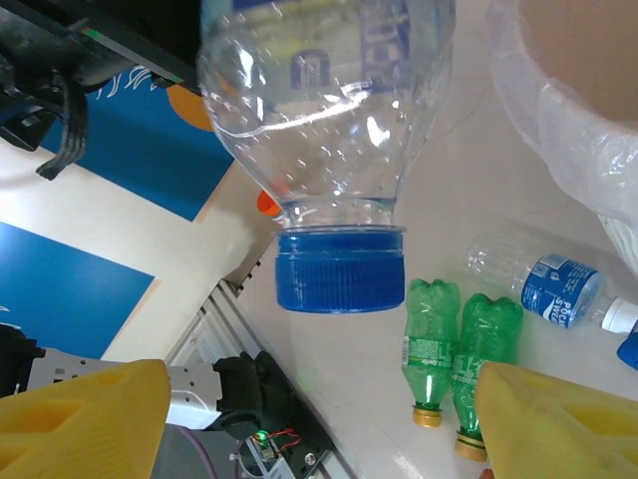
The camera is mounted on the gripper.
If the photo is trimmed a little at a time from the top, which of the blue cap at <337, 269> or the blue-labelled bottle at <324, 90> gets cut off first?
the blue-labelled bottle
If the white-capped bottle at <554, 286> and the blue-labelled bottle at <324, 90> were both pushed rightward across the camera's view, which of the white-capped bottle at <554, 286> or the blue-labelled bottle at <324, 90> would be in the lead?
the white-capped bottle
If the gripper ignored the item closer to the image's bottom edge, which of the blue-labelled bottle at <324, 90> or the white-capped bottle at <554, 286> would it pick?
the blue-labelled bottle
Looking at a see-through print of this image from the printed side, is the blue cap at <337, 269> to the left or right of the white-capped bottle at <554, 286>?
left
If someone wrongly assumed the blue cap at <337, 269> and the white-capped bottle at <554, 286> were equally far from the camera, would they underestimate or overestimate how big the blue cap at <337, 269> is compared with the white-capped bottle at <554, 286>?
overestimate
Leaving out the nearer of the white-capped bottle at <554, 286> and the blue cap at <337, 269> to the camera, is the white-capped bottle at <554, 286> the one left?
yes
